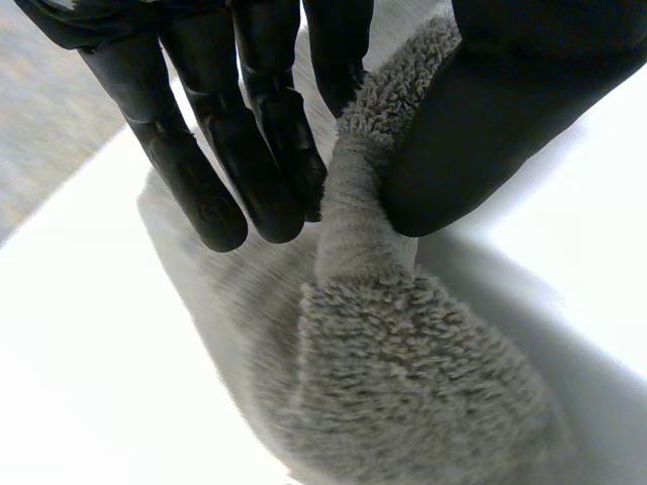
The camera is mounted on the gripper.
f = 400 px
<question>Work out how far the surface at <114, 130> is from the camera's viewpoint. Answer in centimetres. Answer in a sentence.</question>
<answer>In camera coordinates, the surface at <114, 130> has a depth of 61.6 centimetres.</answer>
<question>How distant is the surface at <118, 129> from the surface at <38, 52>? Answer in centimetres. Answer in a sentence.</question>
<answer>The distance of the surface at <38, 52> from the surface at <118, 129> is about 13.4 centimetres.</answer>
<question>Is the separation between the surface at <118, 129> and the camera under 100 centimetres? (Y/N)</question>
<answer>Y</answer>
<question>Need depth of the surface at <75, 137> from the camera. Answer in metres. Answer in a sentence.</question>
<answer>Looking through the camera, the surface at <75, 137> is about 0.593 metres away.</answer>
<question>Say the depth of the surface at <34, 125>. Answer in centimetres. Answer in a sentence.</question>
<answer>The distance between the lens and the surface at <34, 125> is 56.3 centimetres.</answer>
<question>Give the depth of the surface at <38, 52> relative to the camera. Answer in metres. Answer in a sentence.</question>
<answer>The camera is separated from the surface at <38, 52> by 0.535 metres.</answer>
